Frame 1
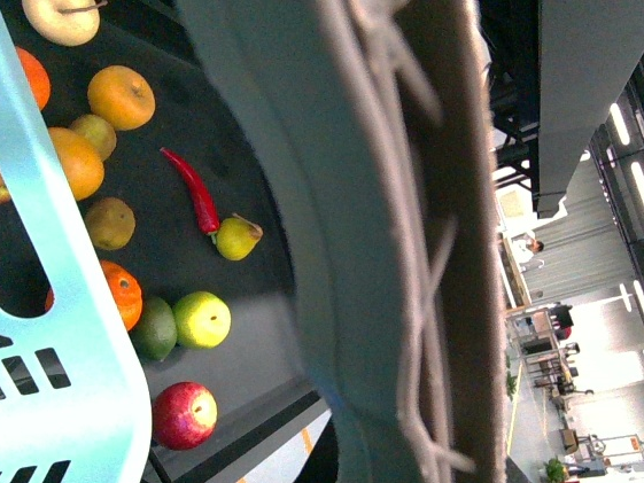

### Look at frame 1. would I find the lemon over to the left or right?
left

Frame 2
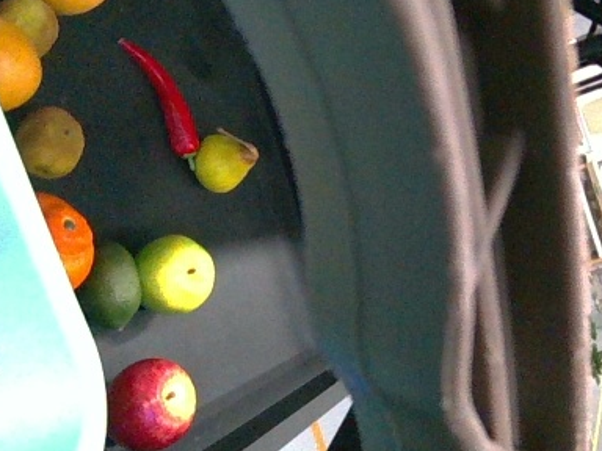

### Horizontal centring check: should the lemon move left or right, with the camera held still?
right

